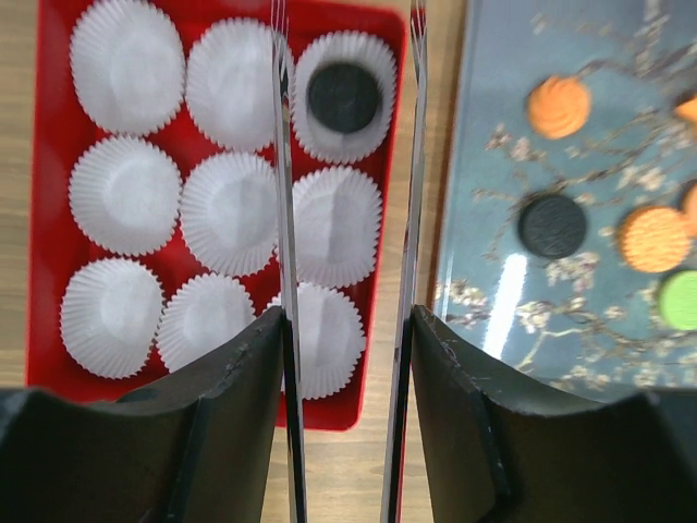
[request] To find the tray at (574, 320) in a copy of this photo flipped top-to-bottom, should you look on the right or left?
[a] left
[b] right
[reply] b
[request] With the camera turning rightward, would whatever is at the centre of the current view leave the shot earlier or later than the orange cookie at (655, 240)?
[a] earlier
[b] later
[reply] a
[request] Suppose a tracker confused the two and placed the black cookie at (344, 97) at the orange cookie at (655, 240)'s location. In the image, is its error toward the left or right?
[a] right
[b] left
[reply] a
